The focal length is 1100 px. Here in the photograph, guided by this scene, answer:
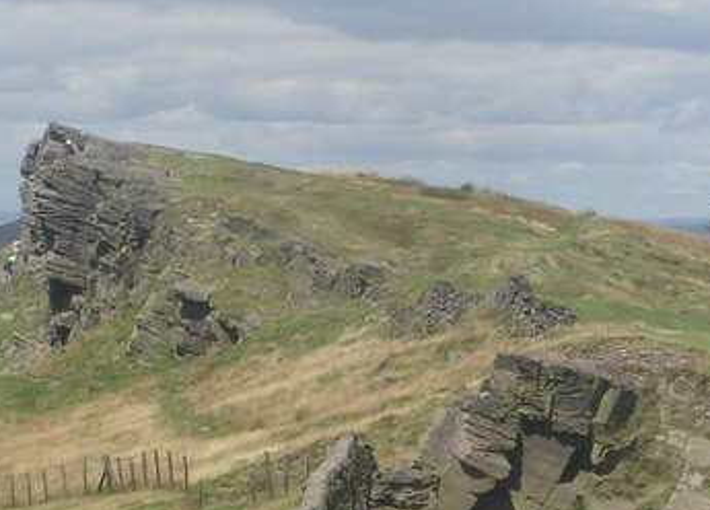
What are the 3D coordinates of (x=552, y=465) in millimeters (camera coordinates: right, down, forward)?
(5406, 5776, 29930)

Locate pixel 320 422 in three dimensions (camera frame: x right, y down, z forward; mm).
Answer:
(-1289, 6173, 40184)

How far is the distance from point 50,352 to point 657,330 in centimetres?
4233

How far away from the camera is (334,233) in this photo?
7415 cm

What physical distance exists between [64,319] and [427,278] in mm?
26968

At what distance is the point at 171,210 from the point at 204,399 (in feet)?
85.3

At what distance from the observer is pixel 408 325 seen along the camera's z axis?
5251 cm

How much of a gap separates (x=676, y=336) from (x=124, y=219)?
47415 mm

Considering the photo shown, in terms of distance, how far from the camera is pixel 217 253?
70.9m

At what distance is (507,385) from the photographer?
30654mm

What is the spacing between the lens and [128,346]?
6404 cm

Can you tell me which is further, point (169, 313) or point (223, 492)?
point (169, 313)

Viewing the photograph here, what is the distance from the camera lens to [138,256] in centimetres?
7535

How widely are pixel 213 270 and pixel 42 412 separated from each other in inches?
597

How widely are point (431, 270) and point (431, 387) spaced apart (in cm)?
2555

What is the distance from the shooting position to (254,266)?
227 feet

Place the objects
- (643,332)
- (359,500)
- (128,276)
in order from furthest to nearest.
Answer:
(128,276) > (643,332) > (359,500)

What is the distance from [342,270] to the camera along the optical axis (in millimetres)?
65249

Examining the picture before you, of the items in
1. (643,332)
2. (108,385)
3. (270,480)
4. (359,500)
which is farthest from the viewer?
(108,385)

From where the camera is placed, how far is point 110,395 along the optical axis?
5893cm

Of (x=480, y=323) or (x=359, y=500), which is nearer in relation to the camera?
(x=359, y=500)

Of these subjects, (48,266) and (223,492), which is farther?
(48,266)

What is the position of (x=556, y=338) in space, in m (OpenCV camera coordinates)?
(7.37, 3.08, 40.50)
